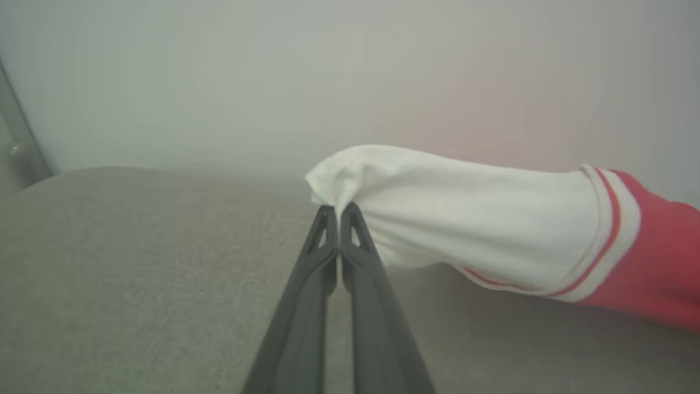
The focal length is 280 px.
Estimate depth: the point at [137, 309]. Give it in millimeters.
Approximately 187 mm.
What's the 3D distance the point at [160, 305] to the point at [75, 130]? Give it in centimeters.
Approximately 50.8 cm.
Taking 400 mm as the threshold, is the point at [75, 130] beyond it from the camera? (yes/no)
Yes.
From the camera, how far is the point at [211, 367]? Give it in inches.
Approximately 6.6 in.
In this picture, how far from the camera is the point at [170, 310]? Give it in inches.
Approximately 7.5 in.
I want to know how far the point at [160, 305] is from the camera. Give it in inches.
Approximately 7.6 in.
